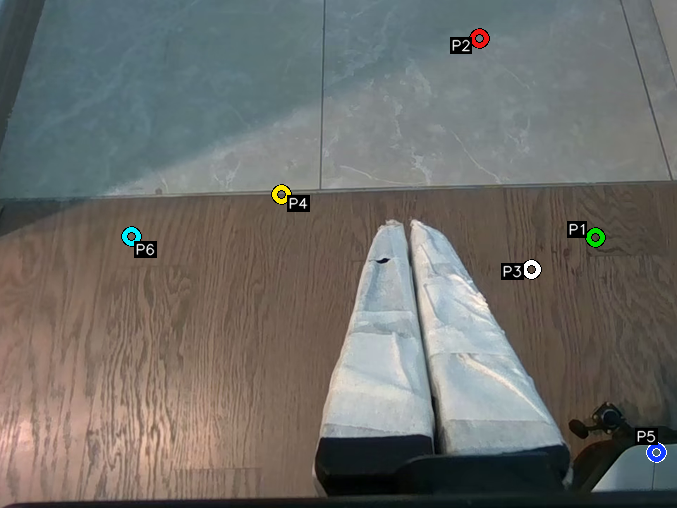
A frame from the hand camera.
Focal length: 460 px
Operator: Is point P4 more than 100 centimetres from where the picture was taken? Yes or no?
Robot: No
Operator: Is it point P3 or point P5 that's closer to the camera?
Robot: Point P5
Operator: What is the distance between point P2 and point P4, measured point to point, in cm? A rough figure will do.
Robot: 51 centimetres
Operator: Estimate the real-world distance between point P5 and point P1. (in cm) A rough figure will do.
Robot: 41 centimetres
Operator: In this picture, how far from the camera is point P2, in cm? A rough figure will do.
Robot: 90 centimetres
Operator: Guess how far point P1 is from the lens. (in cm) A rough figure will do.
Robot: 73 centimetres
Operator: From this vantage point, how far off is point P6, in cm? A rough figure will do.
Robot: 79 centimetres
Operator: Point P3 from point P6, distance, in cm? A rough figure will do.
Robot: 66 centimetres
